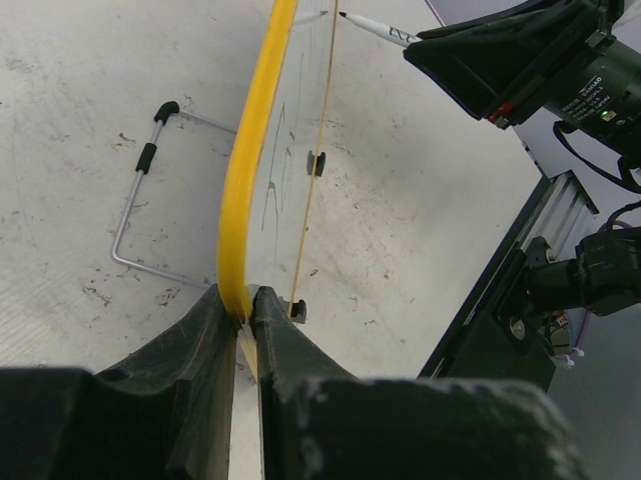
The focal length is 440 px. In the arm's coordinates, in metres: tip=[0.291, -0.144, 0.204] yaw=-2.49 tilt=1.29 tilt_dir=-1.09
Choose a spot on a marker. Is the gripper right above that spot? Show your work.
Marker: at (389, 32)
Going straight down, the gripper lands at: (116, 351)
Gap right in the picture: about 0.153 m
Gap up in the picture: about 0.247 m
Picture right, in the arm's axes = (cos(yaw), sin(yaw)) = (cos(-2.49), sin(-2.49)) = (-0.795, -0.606)
Picture up, in the arm's axes = (-sin(yaw), cos(yaw)) = (0.606, -0.795)
Move = gap right * picture right + gap up * picture up = 0.153 * (-0.795, -0.606) + 0.247 * (0.606, -0.795) = (0.028, -0.289) m
New position = tip + move = (0.291, -0.144) + (0.028, -0.289) = (0.319, -0.433) m
Distance to move = sqrt(0.028^2 + (-0.289)^2) = 0.290 m
Lined up (within 0.02 m)? 0.290 >= 0.02, so no
